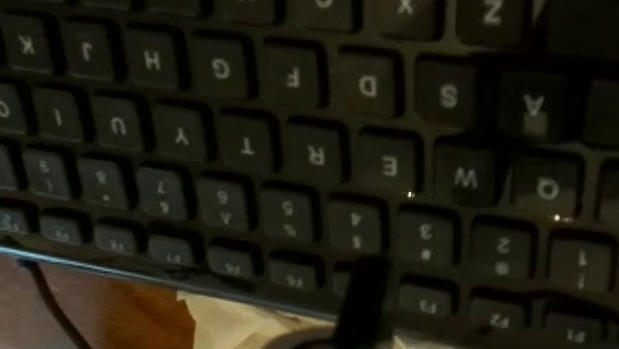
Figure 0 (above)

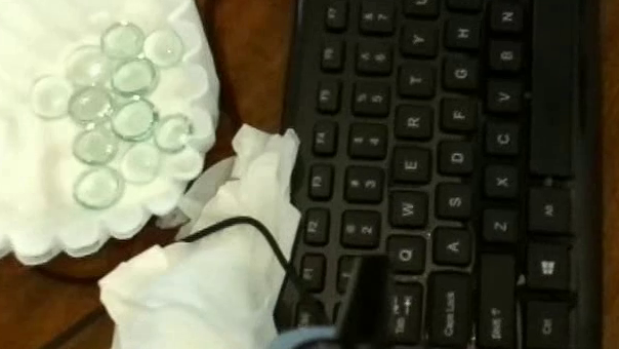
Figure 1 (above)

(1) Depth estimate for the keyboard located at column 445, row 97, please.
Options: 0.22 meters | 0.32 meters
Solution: 0.32 meters
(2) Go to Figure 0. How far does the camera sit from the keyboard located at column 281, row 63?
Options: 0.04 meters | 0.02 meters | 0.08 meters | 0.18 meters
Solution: 0.18 meters
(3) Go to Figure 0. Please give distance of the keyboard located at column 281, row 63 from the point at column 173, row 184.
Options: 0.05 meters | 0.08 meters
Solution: 0.05 meters
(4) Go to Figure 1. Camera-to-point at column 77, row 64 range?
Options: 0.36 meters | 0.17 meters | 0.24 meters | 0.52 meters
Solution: 0.36 meters
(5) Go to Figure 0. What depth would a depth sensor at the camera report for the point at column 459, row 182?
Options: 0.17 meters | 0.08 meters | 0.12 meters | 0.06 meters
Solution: 0.17 meters
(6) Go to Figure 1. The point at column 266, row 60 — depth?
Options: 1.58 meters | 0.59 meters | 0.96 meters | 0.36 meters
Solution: 0.36 meters
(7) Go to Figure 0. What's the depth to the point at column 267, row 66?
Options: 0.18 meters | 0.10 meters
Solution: 0.18 meters
